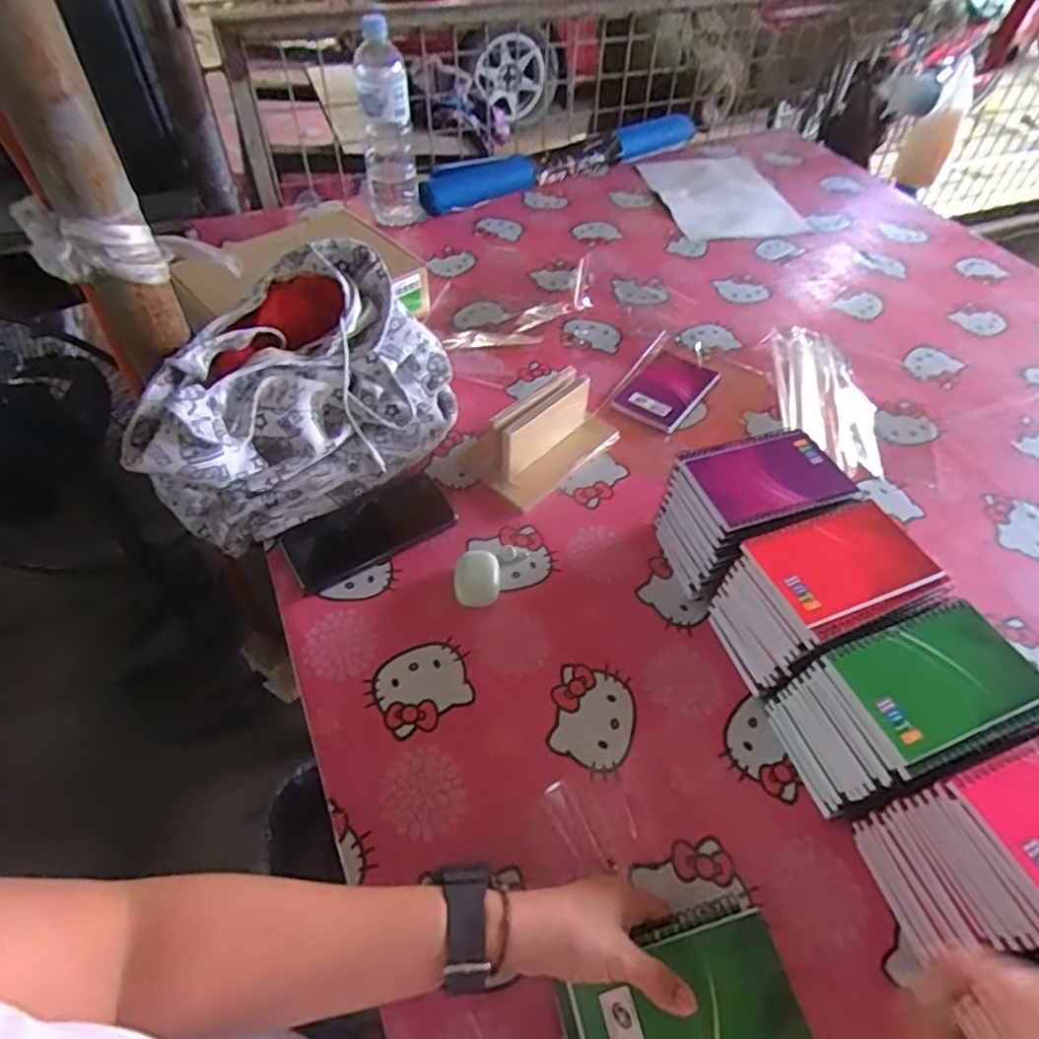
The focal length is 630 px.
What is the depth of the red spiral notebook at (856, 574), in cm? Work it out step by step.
Edge pixels: (772, 600), (917, 543)
Actual span ~ 12.1 cm
Span in pixels = sqrt((917 - 772)**2 + (600 - 543)**2) = 156 px
Depth = focal length * actual span / span in pixels = 630 * 12.1 / 156 = 48.9 cm
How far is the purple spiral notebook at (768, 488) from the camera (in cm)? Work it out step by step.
Edge pixels: (678, 464), (858, 493)
Actual span ~ 16.0 cm
Span in pixels = sqrt((858 - 678)**2 + (493 - 464)**2) = 182 px
Depth = focal length * actual span / span in pixels = 630 * 16.0 / 182 = 55.4 cm
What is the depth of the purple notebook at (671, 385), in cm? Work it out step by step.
Edge pixels: (610, 403), (718, 374)
Actual span ~ 14.0 cm
Span in pixels = sqrt((718 - 610)**2 + (403 - 374)**2) = 112 px
Depth = focal length * actual span / span in pixels = 630 * 14.0 / 112 = 78.8 cm
